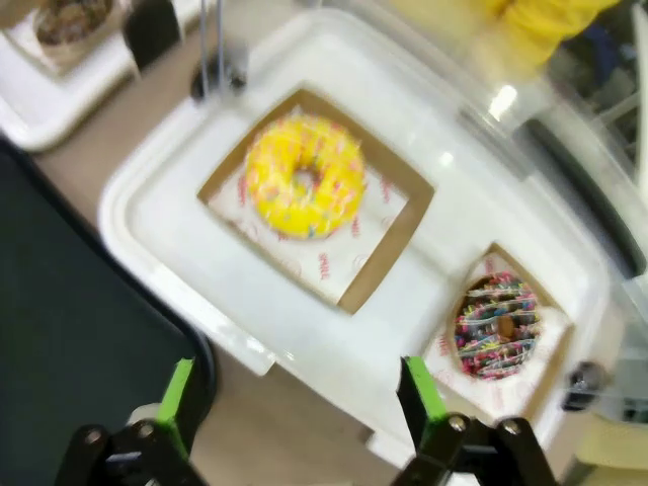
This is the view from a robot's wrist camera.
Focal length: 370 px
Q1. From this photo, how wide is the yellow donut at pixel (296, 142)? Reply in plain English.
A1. roughly 8.7 cm

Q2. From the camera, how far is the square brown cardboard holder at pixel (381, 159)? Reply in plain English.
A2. Somewhere near 29.7 cm.

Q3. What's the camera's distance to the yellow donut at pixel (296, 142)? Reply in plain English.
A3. Close to 26.2 cm.

